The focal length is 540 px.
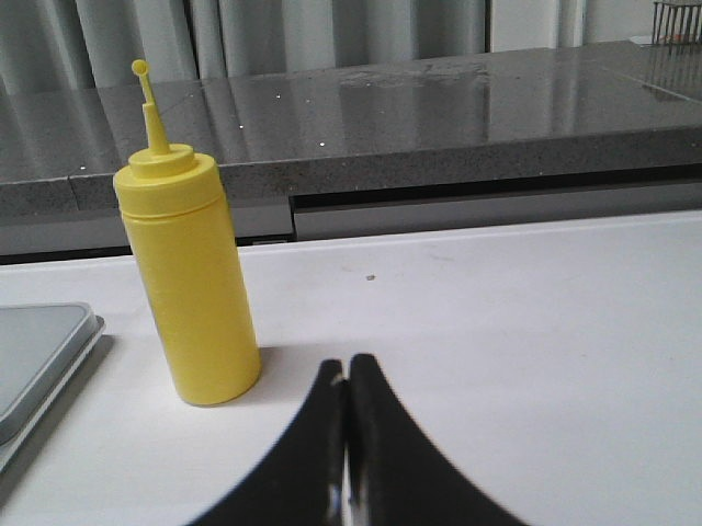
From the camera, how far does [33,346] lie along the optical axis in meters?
0.391

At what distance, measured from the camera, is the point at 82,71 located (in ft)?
3.485

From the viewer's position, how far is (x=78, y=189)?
0.559 metres

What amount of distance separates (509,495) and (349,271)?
0.891 ft

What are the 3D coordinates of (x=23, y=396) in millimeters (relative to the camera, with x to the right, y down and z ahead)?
(-211, 92, 344)

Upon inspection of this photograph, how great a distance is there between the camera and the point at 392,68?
38.65 inches

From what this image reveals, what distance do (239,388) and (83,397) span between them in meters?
0.117

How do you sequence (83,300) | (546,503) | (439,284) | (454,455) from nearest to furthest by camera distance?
(546,503), (454,455), (439,284), (83,300)

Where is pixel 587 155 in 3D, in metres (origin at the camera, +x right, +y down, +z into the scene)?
(0.230, -0.095, 0.536)

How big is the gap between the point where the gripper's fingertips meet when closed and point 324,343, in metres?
0.309

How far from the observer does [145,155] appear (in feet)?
1.032

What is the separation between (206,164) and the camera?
31.9 cm

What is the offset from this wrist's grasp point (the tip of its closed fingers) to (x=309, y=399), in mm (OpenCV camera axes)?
(-9, -6, -23)

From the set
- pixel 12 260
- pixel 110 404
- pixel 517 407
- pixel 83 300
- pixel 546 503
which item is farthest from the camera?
pixel 12 260

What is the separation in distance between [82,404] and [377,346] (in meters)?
0.215

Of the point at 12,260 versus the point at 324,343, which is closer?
the point at 324,343

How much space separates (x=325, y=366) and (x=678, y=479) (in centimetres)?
27.1

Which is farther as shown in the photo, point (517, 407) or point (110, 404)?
point (110, 404)

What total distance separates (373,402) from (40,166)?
2.085 ft

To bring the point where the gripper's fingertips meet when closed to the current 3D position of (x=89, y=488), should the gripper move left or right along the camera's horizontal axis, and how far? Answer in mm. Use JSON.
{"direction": "left", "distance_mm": 156}

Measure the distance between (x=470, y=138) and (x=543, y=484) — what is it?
35.8 cm

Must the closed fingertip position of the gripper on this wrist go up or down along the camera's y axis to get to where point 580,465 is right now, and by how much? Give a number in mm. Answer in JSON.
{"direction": "down", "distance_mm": 87}

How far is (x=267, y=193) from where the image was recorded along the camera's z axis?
0.558 m

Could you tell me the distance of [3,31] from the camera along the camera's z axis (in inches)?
40.30

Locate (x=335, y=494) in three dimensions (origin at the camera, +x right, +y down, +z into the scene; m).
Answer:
(-0.003, 0.030, 0.067)

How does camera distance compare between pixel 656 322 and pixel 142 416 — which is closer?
pixel 142 416

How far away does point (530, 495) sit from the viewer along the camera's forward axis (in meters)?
0.286
